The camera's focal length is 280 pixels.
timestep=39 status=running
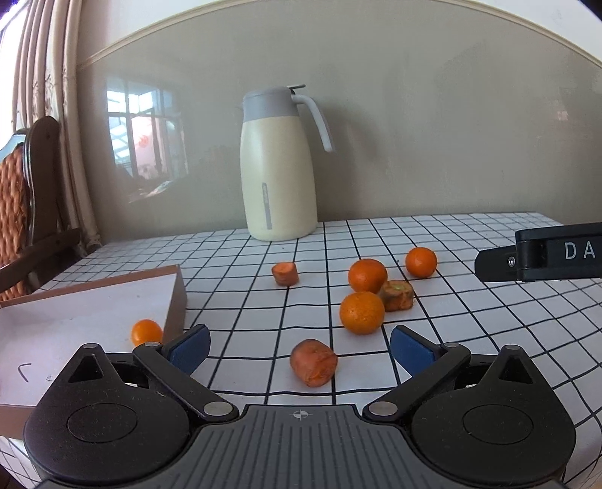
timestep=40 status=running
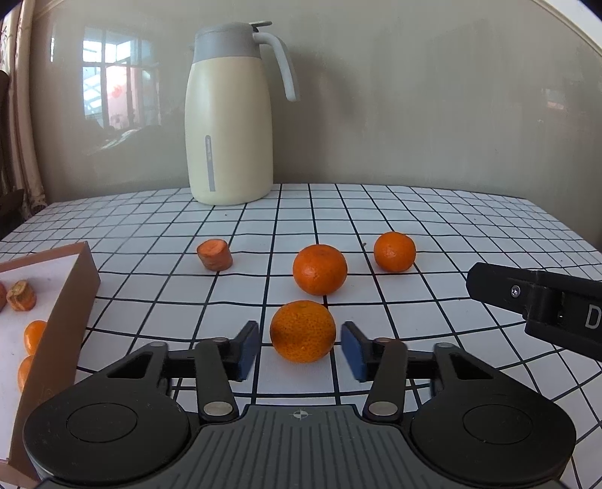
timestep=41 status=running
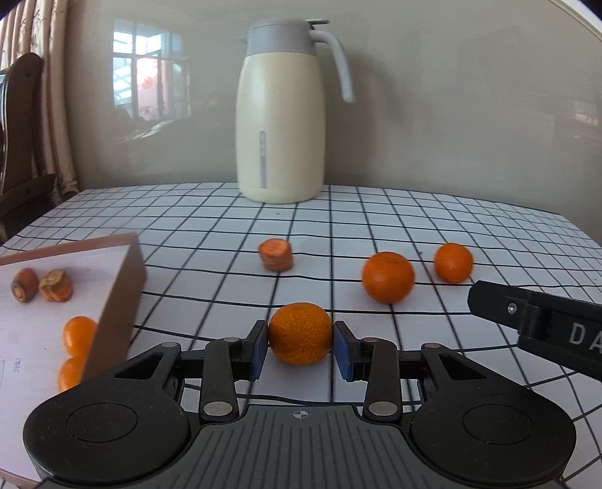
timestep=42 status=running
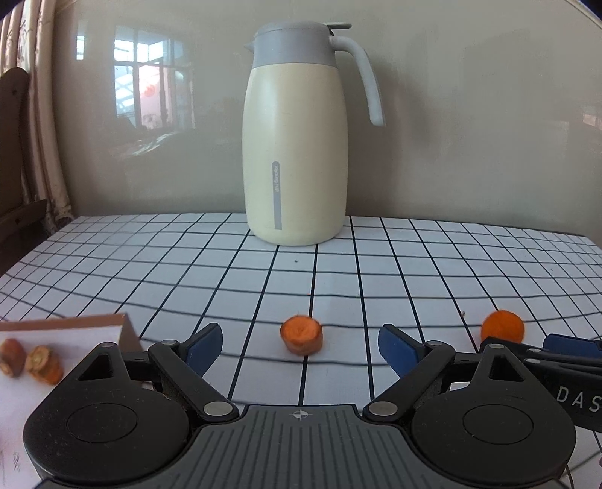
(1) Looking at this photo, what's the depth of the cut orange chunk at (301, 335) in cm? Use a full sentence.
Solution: From the lens, the cut orange chunk at (301, 335) is about 19.0 cm away.
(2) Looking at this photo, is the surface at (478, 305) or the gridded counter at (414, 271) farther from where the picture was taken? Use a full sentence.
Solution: In terms of distance to the camera, between the surface at (478, 305) and the gridded counter at (414, 271) the larger belongs to the gridded counter at (414, 271).
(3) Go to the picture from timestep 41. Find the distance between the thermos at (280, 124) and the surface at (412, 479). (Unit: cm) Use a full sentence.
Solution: The distance separating the thermos at (280, 124) and the surface at (412, 479) is roughly 37.0 cm.
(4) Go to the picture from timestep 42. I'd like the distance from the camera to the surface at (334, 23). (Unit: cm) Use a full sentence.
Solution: From where the picture was taken, the surface at (334, 23) is about 23.5 cm away.
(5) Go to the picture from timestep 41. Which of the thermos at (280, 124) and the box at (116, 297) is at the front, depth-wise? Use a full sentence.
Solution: Looking at the thermos at (280, 124) and the box at (116, 297), the camera sits closer to the box.
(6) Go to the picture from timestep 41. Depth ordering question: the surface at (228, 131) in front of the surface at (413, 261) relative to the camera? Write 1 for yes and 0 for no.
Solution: 0
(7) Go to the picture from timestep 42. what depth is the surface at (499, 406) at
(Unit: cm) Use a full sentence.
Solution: The range from the camera to the surface at (499, 406) is 5.2 cm.
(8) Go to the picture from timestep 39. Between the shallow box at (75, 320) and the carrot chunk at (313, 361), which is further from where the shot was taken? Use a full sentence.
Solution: Between the carrot chunk at (313, 361) and the shallow box at (75, 320), the object deeper in the scene is the shallow box.
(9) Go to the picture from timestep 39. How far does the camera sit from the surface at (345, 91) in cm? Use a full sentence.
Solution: The range from the camera to the surface at (345, 91) is 50.8 cm.
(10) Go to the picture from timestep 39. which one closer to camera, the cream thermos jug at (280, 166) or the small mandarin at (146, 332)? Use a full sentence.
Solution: Measured from the camera, the closer of the cream thermos jug at (280, 166) and the small mandarin at (146, 332) is the small mandarin.
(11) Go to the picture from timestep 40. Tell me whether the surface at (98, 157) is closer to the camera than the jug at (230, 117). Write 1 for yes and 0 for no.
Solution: 0
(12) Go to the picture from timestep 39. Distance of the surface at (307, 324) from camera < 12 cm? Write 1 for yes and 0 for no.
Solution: 0
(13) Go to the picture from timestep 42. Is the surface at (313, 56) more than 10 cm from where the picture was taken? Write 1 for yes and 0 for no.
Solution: 1
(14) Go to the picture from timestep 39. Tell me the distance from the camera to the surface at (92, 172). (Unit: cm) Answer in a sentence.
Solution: The distance between the camera and the surface at (92, 172) comes out to 59.6 cm.
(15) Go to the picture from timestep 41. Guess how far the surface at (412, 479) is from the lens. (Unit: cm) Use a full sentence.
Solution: Measured from the camera, the surface at (412, 479) is 3.8 cm away.
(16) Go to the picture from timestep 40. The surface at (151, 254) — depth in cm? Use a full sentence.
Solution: Seen from the camera, the surface at (151, 254) lies at a depth of 27.7 cm.
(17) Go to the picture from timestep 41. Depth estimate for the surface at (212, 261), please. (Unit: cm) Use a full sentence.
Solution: By my estimate, the surface at (212, 261) is 26.5 cm from the camera.
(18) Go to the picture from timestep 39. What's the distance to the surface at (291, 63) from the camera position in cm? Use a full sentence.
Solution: The range from the camera to the surface at (291, 63) is 49.1 cm.
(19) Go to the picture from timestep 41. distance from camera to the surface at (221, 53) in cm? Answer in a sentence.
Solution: The distance between the camera and the surface at (221, 53) comes out to 39.6 cm.
